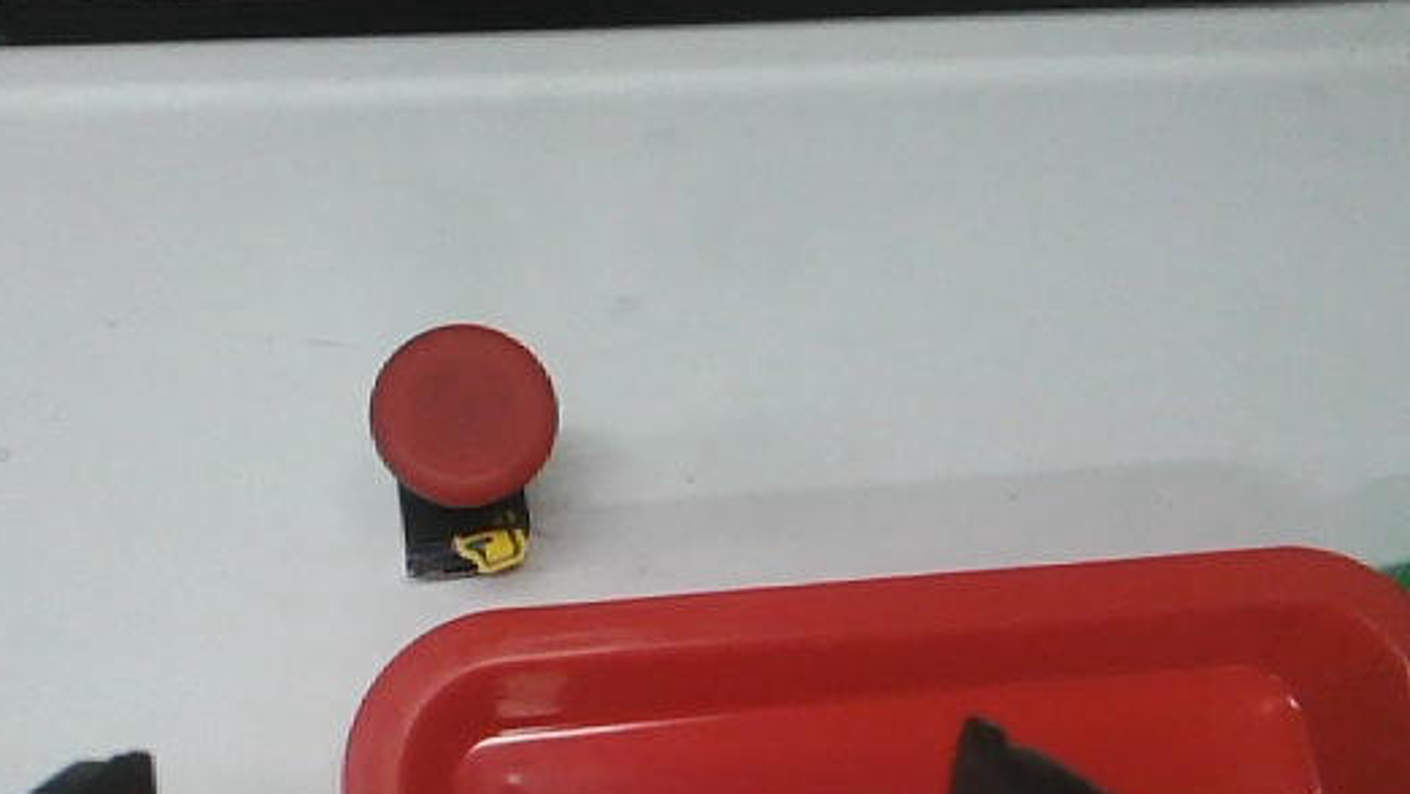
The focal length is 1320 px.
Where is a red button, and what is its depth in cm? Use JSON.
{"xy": [465, 403], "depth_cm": 26.9}
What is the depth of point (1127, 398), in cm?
36.4
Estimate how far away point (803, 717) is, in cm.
33.1
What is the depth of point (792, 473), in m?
0.348
